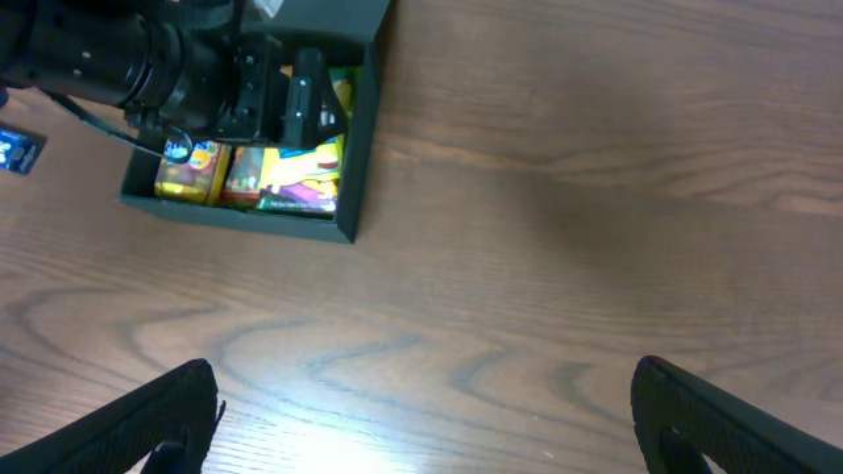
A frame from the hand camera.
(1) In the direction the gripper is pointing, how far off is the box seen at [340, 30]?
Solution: 37.3 centimeters.
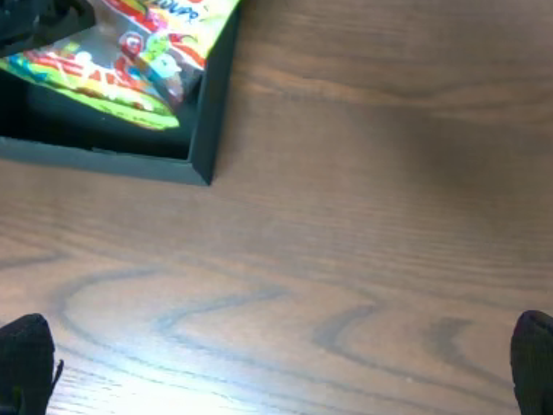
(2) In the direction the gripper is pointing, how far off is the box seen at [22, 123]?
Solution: 36.1 centimeters.
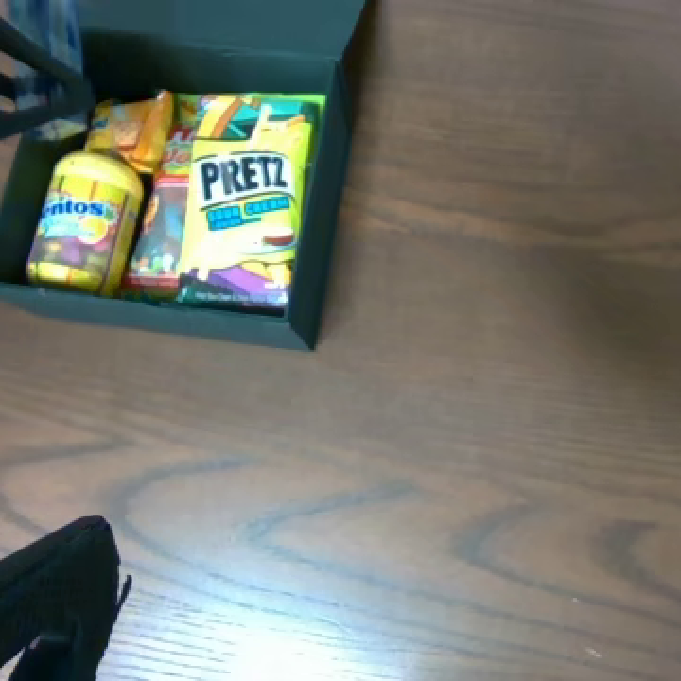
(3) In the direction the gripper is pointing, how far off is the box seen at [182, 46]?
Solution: 37.4 centimeters.
